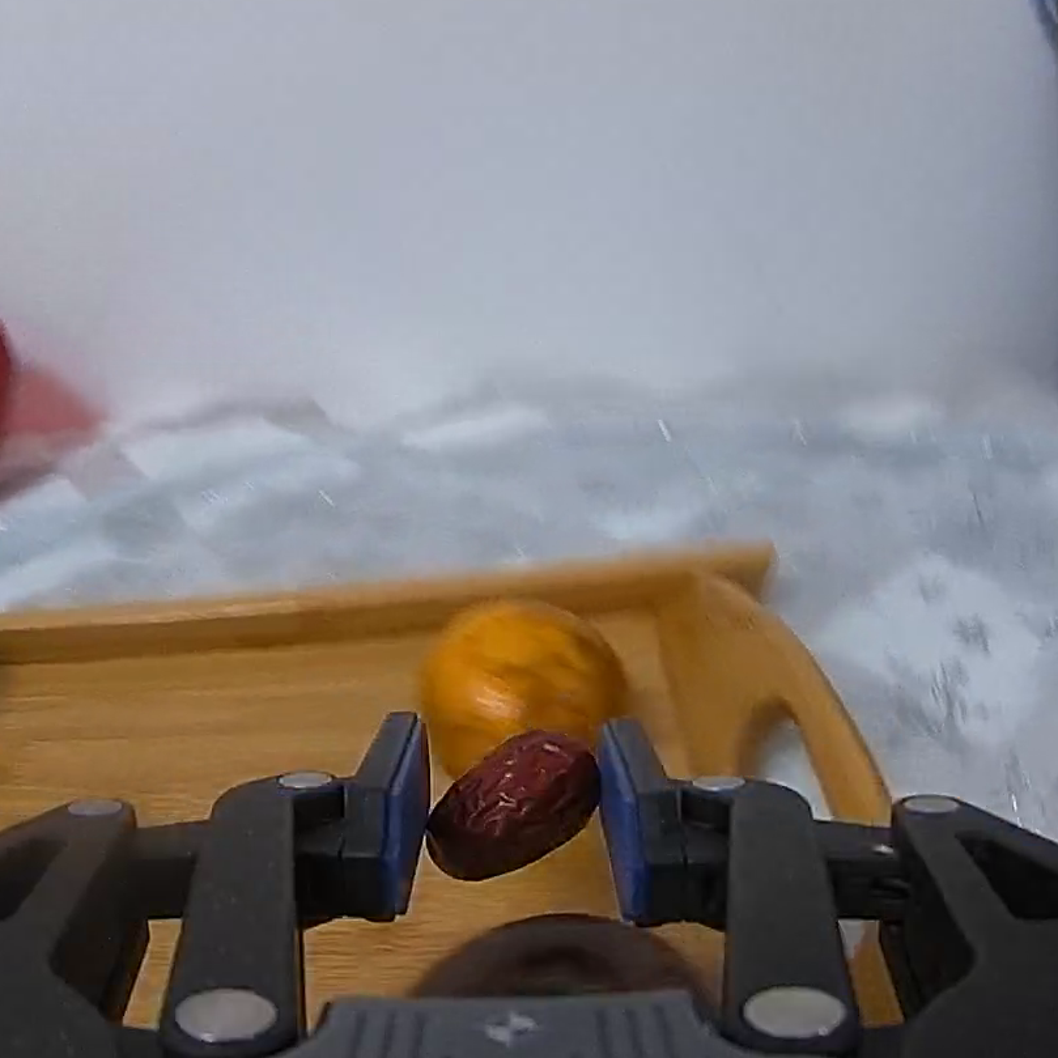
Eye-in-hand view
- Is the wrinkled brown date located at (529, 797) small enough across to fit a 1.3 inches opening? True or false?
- True.
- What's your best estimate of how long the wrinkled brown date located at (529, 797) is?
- About 1.1 inches.
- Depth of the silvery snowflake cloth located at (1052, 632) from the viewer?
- About 12.0 inches.
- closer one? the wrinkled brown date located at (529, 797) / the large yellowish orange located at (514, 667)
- The wrinkled brown date.
